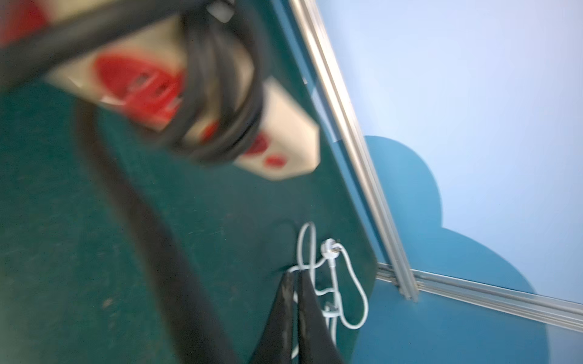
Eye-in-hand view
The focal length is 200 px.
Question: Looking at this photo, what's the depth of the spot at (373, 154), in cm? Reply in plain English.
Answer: The spot at (373, 154) sits 45cm from the camera.

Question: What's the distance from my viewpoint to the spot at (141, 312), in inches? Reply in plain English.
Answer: The depth of the spot at (141, 312) is 8in.

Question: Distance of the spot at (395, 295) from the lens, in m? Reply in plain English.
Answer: The distance from the camera to the spot at (395, 295) is 0.54m.

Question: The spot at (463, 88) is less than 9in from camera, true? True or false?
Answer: false

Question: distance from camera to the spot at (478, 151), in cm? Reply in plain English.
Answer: From the lens, the spot at (478, 151) is about 34cm away.

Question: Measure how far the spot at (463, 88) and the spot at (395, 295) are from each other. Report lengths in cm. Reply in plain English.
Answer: Taking depth into account, the spot at (463, 88) and the spot at (395, 295) are 48cm apart.

